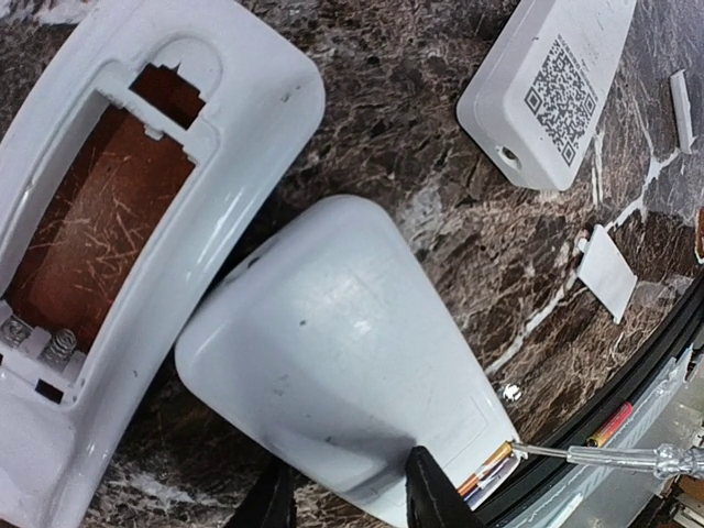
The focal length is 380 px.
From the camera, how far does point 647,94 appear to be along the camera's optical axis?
13.5 cm

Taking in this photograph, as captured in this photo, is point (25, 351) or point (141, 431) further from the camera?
point (141, 431)

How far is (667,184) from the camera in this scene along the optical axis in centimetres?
15.9

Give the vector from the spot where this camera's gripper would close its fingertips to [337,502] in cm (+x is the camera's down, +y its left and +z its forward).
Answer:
(2.6, 0.4, 1.8)

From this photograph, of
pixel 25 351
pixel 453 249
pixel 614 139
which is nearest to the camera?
pixel 25 351

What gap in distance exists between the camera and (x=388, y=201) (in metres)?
0.09

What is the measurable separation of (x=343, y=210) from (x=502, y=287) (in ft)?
0.23

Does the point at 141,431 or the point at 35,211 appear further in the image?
the point at 141,431

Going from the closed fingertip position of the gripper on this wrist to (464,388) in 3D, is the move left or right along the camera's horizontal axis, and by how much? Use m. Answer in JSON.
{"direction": "right", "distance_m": 0.031}

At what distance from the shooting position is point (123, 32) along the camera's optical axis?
0.147 feet

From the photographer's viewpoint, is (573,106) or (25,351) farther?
(573,106)

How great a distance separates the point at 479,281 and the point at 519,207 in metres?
0.03

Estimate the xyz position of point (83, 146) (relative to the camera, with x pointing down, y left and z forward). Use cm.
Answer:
(-2.2, 4.8, 5.6)

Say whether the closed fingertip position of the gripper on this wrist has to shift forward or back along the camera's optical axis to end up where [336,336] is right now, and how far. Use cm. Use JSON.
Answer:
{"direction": "back", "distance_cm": 1.8}

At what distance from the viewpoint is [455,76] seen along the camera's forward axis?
0.09 meters

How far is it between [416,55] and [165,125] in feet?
0.22

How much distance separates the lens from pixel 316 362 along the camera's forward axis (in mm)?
74

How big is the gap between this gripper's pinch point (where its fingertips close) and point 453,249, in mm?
66

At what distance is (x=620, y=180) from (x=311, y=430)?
161 mm

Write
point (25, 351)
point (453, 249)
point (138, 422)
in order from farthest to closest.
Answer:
1. point (453, 249)
2. point (138, 422)
3. point (25, 351)

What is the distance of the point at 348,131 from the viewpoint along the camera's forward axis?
3.31 inches

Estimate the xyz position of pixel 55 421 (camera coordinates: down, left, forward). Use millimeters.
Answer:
(29, 54, 52)

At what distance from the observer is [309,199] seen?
0.08 m

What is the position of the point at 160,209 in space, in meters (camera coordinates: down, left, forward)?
(-0.010, 0.034, 0.064)

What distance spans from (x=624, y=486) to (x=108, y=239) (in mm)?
453

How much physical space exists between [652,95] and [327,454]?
0.727ft

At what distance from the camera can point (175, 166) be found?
0.06 m
